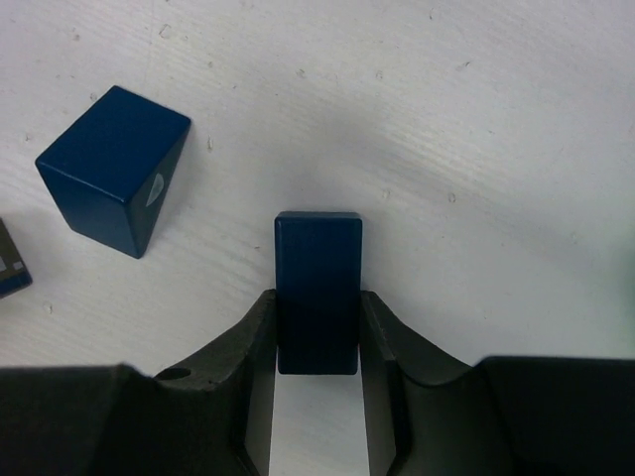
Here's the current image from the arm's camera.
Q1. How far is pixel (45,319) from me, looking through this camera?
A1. About 15.6 cm.

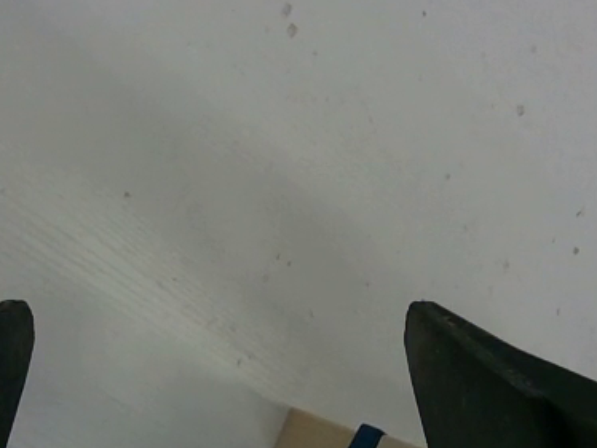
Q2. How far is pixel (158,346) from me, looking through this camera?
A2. About 30.2 cm.

